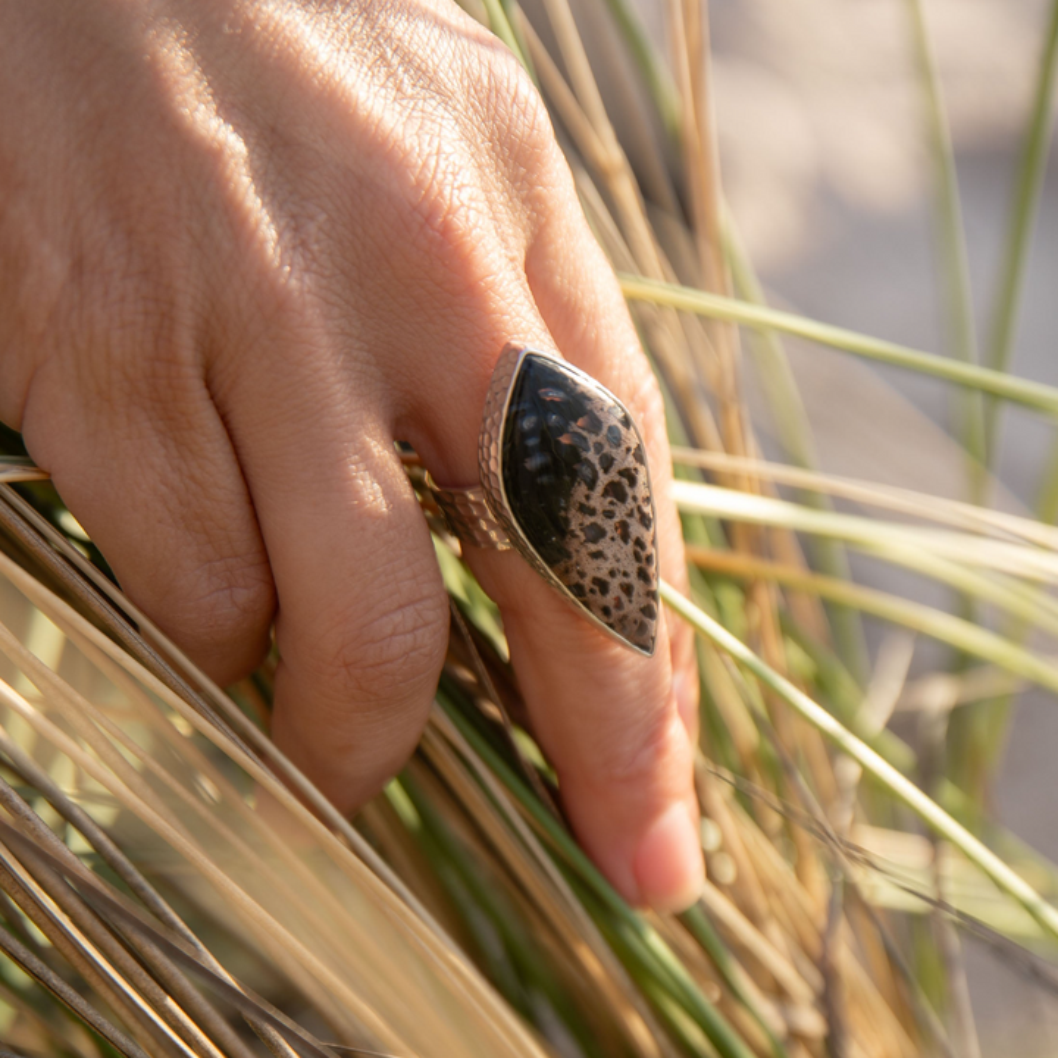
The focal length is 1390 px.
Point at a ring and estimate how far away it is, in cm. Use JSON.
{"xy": [565, 491], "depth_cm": 15.1}
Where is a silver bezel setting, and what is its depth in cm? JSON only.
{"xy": [495, 466], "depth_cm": 15.0}
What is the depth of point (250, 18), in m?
0.150
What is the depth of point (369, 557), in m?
0.155
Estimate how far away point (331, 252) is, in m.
0.151
